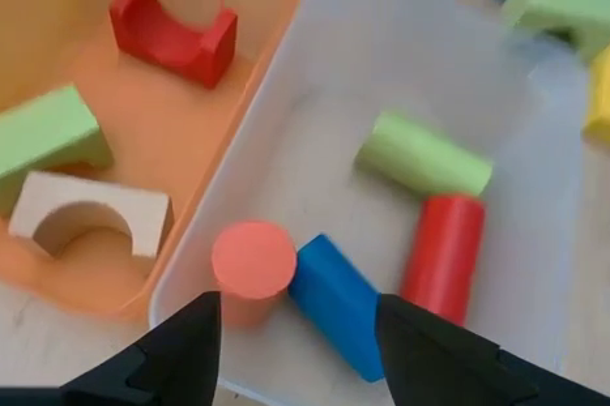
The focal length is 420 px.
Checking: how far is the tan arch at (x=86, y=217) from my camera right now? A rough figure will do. 19 cm
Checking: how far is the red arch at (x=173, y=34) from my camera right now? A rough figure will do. 23 cm
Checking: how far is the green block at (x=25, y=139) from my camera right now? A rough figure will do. 18 cm
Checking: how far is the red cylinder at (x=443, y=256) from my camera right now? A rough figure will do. 19 cm
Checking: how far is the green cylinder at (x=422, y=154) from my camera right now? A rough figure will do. 21 cm
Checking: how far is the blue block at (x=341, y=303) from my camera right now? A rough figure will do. 17 cm
